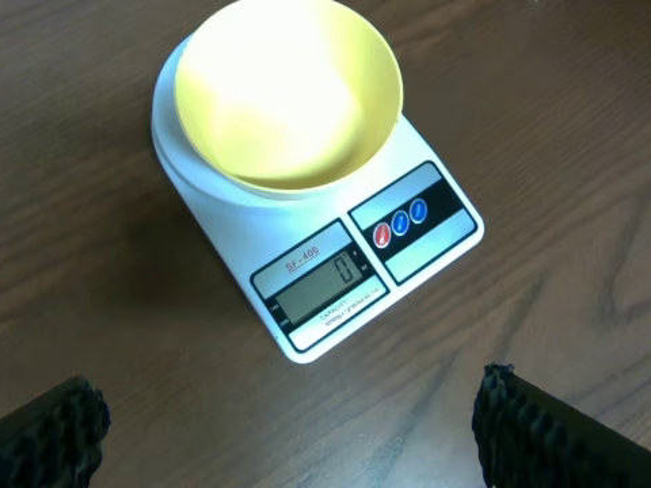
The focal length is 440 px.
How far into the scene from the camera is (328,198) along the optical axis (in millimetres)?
277

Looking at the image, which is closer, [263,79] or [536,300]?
[263,79]

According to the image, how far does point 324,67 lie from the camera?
0.910 ft

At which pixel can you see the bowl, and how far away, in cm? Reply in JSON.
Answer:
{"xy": [301, 136], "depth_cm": 26.8}

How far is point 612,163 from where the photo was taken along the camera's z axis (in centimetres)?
33.0

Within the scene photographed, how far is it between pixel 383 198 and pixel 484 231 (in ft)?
0.253

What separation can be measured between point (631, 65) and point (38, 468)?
1.439 ft

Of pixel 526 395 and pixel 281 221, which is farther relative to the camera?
pixel 281 221

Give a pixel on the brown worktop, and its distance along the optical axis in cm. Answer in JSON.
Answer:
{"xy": [15, 204], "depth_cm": 27.9}

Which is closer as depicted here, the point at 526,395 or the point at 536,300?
the point at 526,395

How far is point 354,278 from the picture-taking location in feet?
0.888

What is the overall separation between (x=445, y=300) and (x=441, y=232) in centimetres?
4.4

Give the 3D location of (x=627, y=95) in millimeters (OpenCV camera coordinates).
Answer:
(226, -112, 347)

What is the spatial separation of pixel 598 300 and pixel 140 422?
0.983 ft

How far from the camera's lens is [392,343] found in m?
0.279

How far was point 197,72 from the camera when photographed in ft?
0.779

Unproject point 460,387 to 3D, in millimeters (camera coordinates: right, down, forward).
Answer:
(82, 88, 276)

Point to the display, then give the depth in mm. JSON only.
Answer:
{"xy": [326, 275], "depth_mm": 268}

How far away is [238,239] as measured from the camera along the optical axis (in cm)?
26.4

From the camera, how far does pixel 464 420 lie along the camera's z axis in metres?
0.271
